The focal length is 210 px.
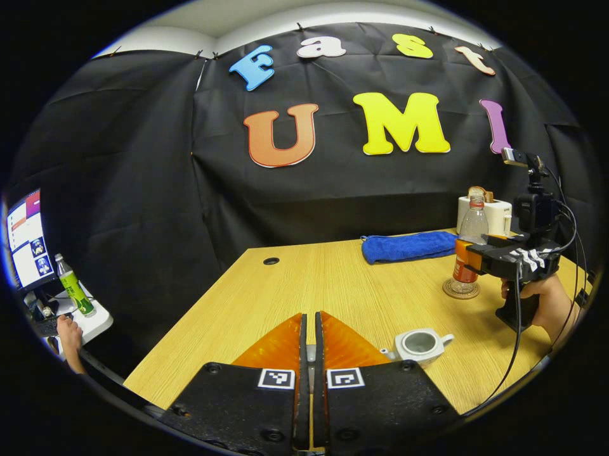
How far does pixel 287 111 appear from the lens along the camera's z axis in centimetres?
67.0

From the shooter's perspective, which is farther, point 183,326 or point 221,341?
point 183,326

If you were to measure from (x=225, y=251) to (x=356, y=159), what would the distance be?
67.7cm

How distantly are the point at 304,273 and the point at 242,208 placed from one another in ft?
1.386

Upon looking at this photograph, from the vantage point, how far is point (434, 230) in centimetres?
65.9

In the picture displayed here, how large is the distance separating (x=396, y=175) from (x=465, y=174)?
0.294 meters

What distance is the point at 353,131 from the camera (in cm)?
63.1

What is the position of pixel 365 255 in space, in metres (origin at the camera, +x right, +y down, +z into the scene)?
(0.177, 0.092, 0.570)

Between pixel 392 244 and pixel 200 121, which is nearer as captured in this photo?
pixel 392 244

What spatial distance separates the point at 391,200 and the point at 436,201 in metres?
0.179

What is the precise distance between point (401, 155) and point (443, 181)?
0.613ft

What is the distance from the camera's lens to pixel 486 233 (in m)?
0.251

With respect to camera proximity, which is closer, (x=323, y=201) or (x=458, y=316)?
(x=458, y=316)

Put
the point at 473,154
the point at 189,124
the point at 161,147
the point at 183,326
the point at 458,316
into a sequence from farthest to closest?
the point at 189,124 → the point at 161,147 → the point at 473,154 → the point at 183,326 → the point at 458,316

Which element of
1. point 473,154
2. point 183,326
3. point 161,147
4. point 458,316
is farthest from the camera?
point 161,147

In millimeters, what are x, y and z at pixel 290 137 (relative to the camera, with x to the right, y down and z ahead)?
(-55, -381, 686)

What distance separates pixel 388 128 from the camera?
0.590 metres

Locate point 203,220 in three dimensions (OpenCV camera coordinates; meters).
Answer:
(-0.431, -0.039, 0.794)

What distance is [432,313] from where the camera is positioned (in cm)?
28.3

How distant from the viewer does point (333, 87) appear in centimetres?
60.1

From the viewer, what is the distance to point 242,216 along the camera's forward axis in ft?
2.605

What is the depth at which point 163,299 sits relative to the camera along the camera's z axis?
23.82 inches

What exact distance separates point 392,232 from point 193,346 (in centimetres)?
70.5
